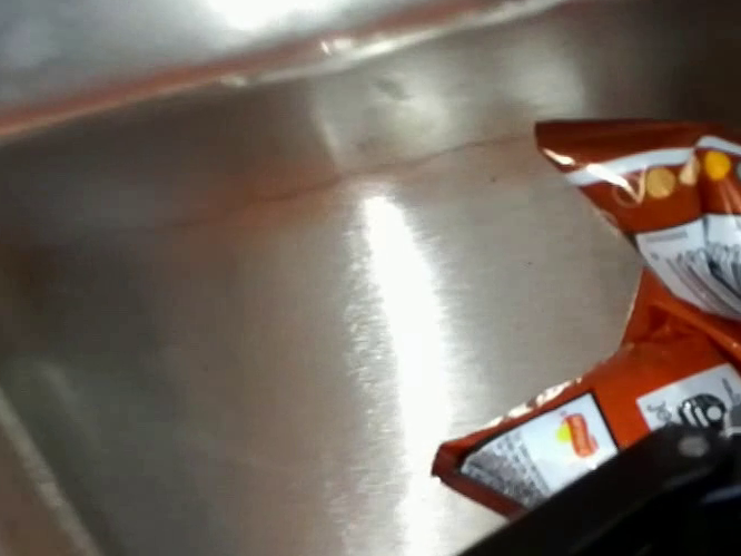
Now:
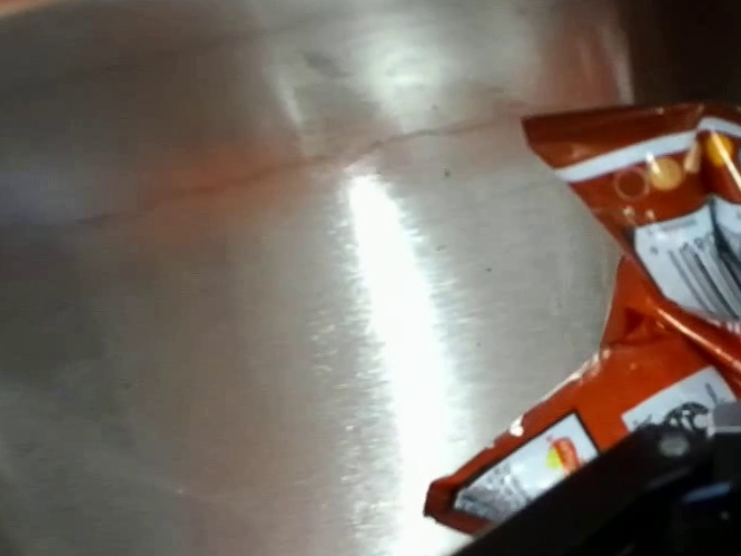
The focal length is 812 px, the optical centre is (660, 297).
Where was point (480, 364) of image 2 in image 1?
[516, 347]
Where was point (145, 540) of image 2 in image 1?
[219, 506]
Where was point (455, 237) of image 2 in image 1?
[494, 236]
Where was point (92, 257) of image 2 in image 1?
[173, 257]
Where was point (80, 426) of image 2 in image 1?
[162, 405]
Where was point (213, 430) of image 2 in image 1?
[279, 408]
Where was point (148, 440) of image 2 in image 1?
[222, 417]
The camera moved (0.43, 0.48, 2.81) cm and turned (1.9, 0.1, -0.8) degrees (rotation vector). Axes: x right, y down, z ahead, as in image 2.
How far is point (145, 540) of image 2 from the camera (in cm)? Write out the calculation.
In image 1: (219, 506)
Lens distortion: small
Corrected for the turn = (219, 506) rotated by (-1.9, -0.1, 0.8) degrees = (210, 529)
Shift in x = 210 - 145 = 65 px
Pixels from centre = 210 - 660 = -450 px
Depth = (focal length * move right - pixels from centre * move ahead) / shift = (812 * 0.43 - (-450) * 2.81) / 65 = (349.16 - (-1264.5)) / 65 = 1613.66 / 65 = 24.8 cm
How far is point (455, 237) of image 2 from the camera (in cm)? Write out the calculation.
In image 1: (494, 236)
Lens distortion: small
Corrected for the turn = (494, 236) rotated by (-1.9, -0.1, 0.8) degrees = (494, 261)
Shift in x = 494 - 455 = 39 px
Pixels from centre = 494 - 660 = -166 px
Depth = (focal length * move right - pixels from centre * move ahead) / shift = (812 * 0.43 - (-166) * 2.81) / 39 = (349.16 - (-466.46)) / 39 = 815.62 / 39 = 20.9 cm
